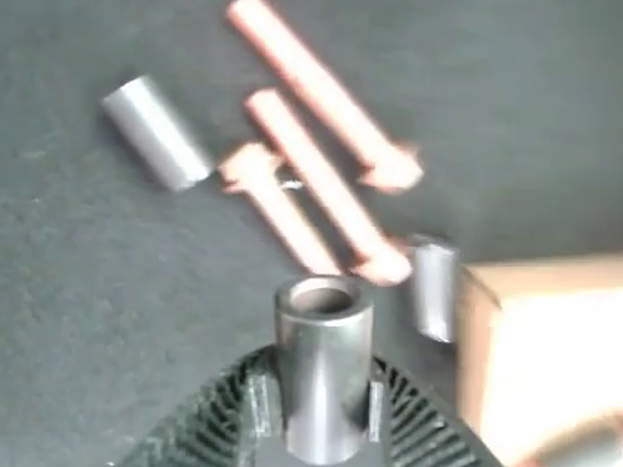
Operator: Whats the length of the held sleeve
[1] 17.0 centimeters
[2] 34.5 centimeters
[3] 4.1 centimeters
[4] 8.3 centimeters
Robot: 3
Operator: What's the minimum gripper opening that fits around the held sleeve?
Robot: 1.9 centimeters
